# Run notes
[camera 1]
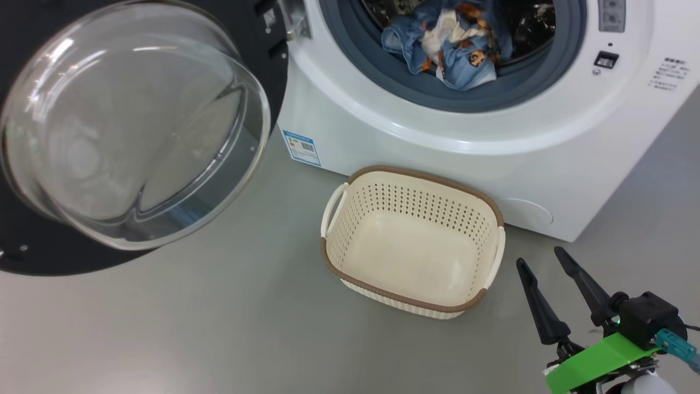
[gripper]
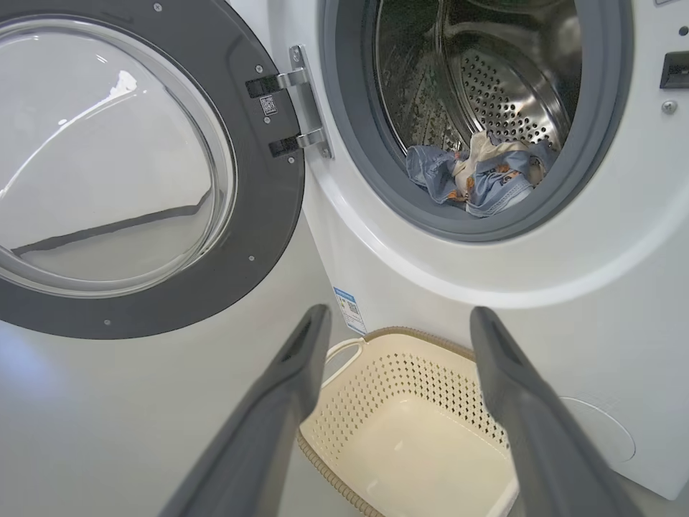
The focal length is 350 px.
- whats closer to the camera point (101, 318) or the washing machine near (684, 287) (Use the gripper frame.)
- the washing machine near (684, 287)
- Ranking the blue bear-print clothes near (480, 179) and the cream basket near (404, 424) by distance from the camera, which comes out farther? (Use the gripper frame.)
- the cream basket
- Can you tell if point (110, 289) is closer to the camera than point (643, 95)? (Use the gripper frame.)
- no
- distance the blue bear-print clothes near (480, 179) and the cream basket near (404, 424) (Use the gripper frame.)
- 377 millimetres
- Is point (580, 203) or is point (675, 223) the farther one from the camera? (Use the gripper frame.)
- point (580, 203)
